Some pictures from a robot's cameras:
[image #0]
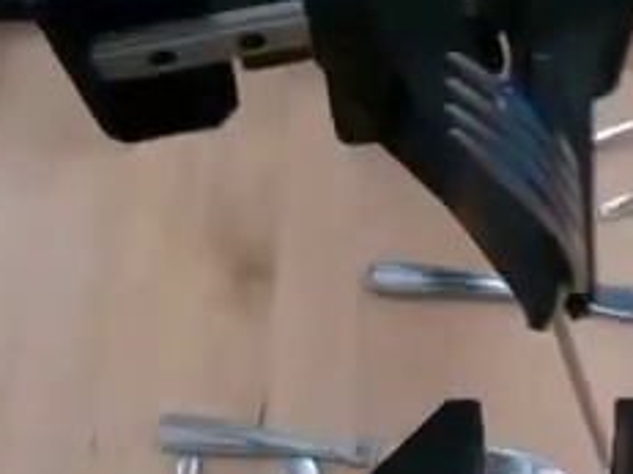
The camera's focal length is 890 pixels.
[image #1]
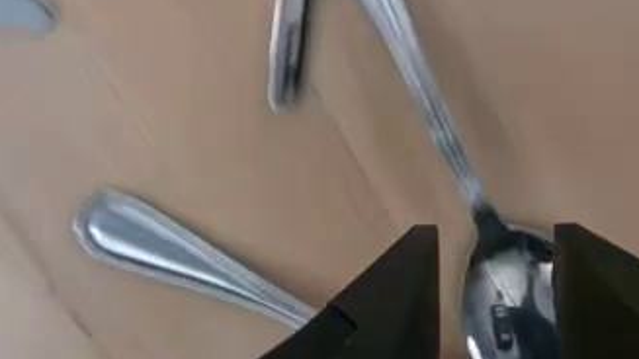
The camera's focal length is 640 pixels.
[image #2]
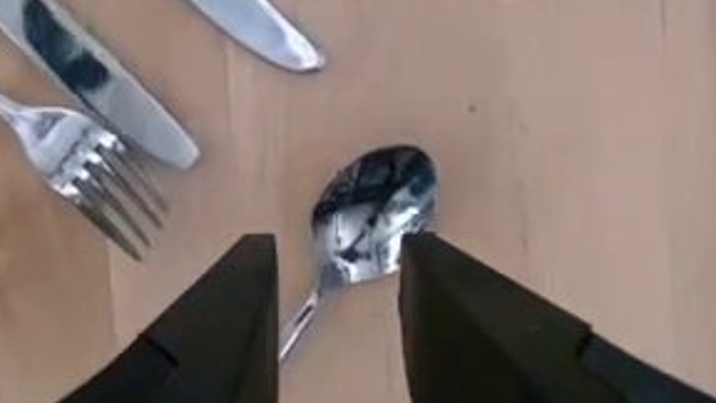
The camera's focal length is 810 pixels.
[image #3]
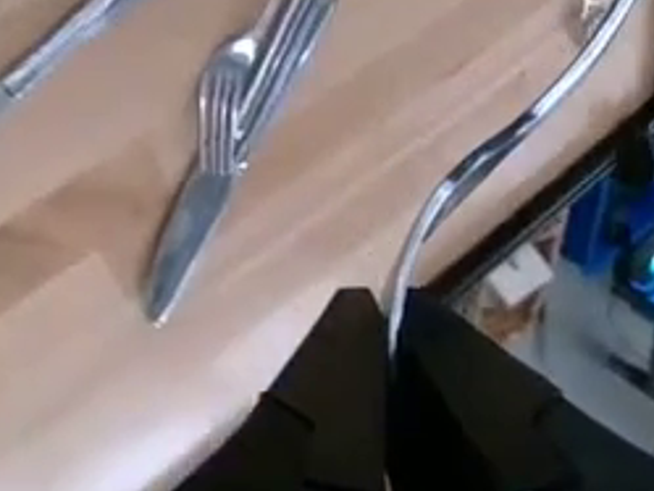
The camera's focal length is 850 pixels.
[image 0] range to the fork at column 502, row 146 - 178 millimeters.
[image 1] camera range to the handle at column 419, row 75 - 164 millimeters.
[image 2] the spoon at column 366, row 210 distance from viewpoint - 267 millimeters.
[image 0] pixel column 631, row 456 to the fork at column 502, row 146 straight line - 97 millimeters.
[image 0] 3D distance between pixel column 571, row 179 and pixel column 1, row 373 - 417 millimeters.
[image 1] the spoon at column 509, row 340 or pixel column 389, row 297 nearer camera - Pixel column 389, row 297.
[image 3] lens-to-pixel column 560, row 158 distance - 747 millimeters.
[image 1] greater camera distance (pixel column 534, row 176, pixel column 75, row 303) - Pixel column 75, row 303.
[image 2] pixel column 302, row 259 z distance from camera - 282 millimeters.
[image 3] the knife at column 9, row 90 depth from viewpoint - 357 millimeters.
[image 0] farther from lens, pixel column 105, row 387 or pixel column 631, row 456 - Pixel column 105, row 387.
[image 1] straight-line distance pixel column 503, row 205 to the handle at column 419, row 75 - 42 millimeters.
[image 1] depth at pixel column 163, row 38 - 175 millimeters.
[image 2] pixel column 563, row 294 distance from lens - 285 millimeters.
